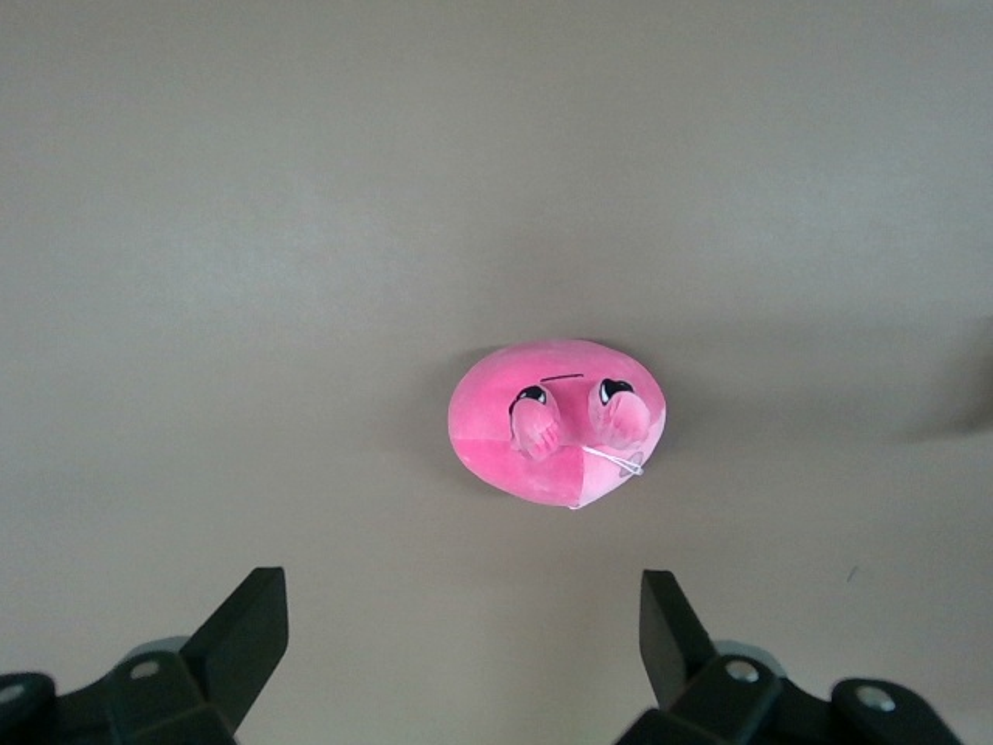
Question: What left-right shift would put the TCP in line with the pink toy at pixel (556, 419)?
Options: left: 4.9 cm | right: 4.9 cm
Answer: right: 4.9 cm

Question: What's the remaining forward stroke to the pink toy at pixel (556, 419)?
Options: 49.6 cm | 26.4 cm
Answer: 26.4 cm

